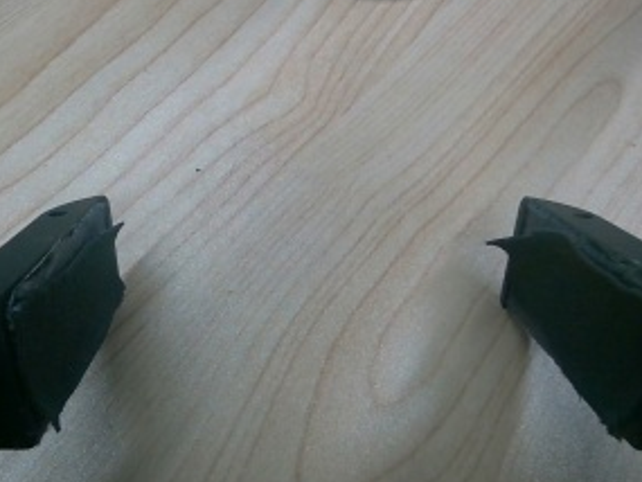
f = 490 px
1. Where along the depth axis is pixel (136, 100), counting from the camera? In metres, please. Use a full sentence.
Pixel (136, 100) has a depth from the camera of 0.117 metres.
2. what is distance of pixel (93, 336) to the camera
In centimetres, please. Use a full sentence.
Along the camera's viewing axis, pixel (93, 336) is 7.7 centimetres out.
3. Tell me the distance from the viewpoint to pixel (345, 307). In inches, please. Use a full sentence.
The distance from the camera to pixel (345, 307) is 4.0 inches.
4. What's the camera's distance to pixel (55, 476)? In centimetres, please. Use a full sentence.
The camera is separated from pixel (55, 476) by 8.3 centimetres.
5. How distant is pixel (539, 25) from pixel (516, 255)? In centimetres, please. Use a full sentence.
The direct distance between pixel (516, 255) and pixel (539, 25) works out to 8.1 centimetres.
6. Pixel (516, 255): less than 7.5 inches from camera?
Yep.
